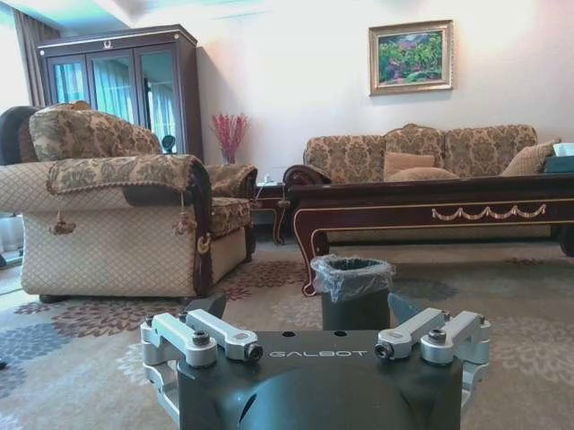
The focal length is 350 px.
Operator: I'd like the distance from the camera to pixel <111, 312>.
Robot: 1.55 m
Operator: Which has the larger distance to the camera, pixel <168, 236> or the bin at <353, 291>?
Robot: pixel <168, 236>
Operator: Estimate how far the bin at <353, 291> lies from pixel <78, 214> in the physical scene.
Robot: 1.30 m
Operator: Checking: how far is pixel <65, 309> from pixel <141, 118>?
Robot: 2.41 m
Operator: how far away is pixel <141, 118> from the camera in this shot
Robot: 3.50 m
